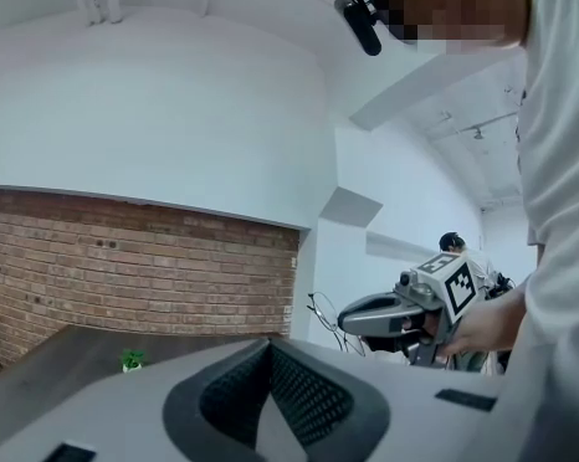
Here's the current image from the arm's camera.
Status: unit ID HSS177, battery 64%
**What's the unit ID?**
HSS177

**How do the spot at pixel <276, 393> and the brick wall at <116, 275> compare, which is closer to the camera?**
the spot at pixel <276, 393>

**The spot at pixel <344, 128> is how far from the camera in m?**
around 1.068 m

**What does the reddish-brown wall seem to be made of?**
Brick

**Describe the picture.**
A wide-angle view from a gripper shows a room with a brick wall, a small green plant, a person in a white top holding a handheld gripper with square markers, and another person in the background.

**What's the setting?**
It's an indoor room with high white walls and a lower section of exposed masonry.

